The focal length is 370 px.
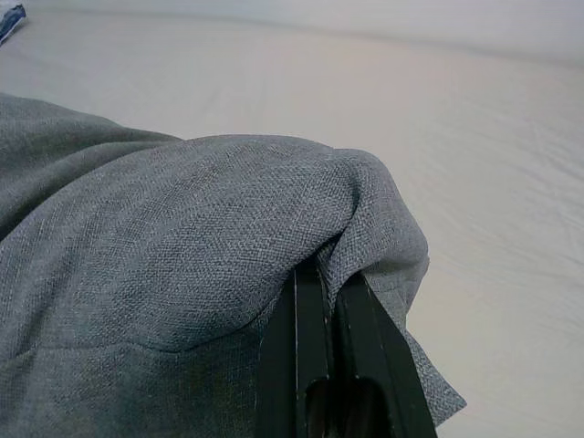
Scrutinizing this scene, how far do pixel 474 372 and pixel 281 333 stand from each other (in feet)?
1.244

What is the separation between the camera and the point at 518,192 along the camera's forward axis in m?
0.558

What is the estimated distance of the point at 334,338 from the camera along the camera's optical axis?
8.1cm

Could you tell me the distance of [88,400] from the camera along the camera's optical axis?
10.0 cm

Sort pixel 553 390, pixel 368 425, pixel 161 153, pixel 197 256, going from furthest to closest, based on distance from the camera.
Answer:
pixel 553 390 → pixel 161 153 → pixel 197 256 → pixel 368 425

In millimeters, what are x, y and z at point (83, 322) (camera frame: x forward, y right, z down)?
(103, -57, 30)

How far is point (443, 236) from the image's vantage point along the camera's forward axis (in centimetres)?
48.7

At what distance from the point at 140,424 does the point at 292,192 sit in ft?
0.240

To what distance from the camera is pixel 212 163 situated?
0.120m

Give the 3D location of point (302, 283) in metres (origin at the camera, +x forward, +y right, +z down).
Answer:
(0.088, 0.003, 0.016)

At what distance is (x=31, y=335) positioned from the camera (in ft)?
0.362

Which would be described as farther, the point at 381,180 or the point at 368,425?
the point at 381,180

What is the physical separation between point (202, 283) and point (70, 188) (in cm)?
7.1

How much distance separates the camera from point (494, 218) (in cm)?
51.9

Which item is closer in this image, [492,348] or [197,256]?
[197,256]

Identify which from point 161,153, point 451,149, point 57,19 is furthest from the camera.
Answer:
point 57,19

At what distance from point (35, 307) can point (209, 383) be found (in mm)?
59

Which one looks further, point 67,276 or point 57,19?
point 57,19

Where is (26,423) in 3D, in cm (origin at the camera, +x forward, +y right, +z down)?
(10.7, -7.6, 6.0)

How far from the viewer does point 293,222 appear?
0.092 metres

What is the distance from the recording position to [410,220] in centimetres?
11.9

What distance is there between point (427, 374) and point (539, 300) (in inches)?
17.35

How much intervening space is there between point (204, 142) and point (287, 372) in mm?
96
